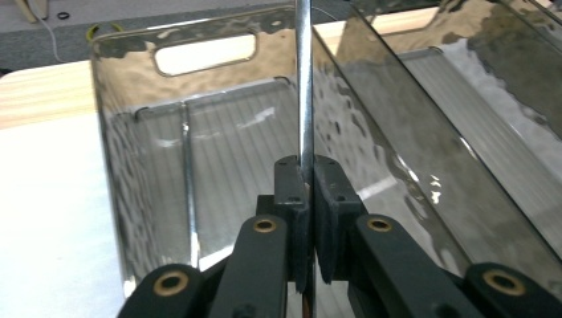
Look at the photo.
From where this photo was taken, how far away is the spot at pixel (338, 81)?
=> Approx. 20.1 cm.
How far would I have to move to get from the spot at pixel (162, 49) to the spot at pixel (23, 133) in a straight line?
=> Approx. 13.7 cm.
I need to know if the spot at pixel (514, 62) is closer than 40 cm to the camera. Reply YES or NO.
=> YES.
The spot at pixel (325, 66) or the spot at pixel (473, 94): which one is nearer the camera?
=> The spot at pixel (325, 66).
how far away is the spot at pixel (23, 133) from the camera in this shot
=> Approx. 23.3 cm.
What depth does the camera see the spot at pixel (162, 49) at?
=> Approx. 21.7 cm.
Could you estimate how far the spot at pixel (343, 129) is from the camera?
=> Approx. 21.3 cm.
